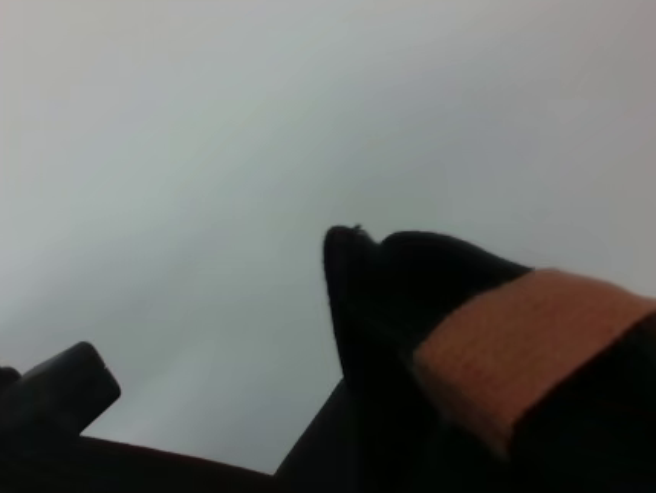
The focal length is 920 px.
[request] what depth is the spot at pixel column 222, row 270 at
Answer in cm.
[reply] 43.8 cm
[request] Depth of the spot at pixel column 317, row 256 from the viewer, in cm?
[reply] 42.7 cm
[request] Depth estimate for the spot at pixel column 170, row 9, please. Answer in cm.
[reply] 53.8 cm
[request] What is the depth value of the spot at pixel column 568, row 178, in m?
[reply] 0.413 m
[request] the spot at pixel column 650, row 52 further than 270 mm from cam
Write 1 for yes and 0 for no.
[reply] 1
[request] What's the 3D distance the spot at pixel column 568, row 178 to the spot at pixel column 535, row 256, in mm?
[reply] 40 mm
